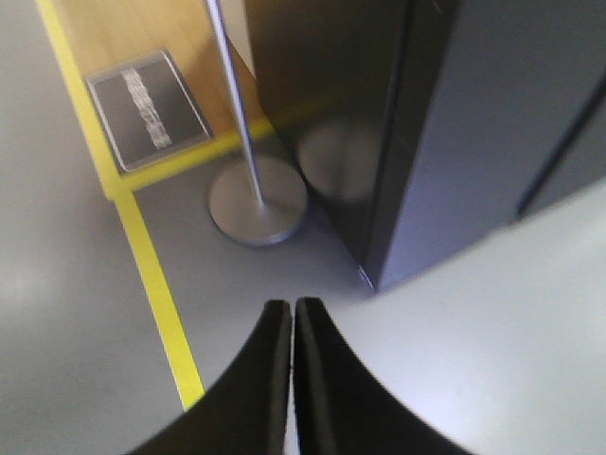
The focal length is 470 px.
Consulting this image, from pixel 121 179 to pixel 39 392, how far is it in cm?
58.4

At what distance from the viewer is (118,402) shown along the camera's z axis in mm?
1068

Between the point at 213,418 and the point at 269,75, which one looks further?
the point at 269,75

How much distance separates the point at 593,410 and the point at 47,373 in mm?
1209

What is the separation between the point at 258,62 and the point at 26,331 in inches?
35.00

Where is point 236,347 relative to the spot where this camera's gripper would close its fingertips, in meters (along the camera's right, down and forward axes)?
(-0.128, 0.291, 0.989)

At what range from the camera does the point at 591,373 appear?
3.326 feet

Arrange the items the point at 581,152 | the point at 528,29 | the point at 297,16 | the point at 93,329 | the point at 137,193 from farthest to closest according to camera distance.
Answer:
1. the point at 137,193
2. the point at 93,329
3. the point at 581,152
4. the point at 297,16
5. the point at 528,29

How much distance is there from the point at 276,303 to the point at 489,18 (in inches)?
20.07

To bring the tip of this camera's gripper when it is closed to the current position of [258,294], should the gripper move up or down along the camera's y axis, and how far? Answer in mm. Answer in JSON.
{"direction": "down", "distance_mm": 177}

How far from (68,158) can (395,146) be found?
3.568ft

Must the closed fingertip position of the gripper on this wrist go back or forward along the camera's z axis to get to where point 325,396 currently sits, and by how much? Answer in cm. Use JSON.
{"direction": "back", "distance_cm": 4.8}

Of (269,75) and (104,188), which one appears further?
(104,188)

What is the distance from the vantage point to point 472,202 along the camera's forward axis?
2.994ft

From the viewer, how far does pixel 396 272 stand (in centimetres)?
103.8

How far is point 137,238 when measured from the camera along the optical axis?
1269 mm

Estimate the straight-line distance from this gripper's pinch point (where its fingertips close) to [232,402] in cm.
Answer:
5.2

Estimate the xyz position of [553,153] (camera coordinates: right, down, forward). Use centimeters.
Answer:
(52.7, -11.7, 94.1)

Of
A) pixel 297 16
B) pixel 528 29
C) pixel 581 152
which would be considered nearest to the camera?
pixel 528 29

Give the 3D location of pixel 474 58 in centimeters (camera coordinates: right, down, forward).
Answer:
(21.6, -18.0, 55.0)

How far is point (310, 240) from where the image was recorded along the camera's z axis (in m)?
1.223

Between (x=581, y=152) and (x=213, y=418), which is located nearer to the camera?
(x=213, y=418)

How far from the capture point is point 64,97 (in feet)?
4.995

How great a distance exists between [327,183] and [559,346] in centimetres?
63.0

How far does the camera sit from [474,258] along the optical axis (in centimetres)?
117.8

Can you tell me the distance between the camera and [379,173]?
31.41 inches

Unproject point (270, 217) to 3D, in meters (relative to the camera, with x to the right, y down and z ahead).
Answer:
(-0.053, 0.017, 1.235)
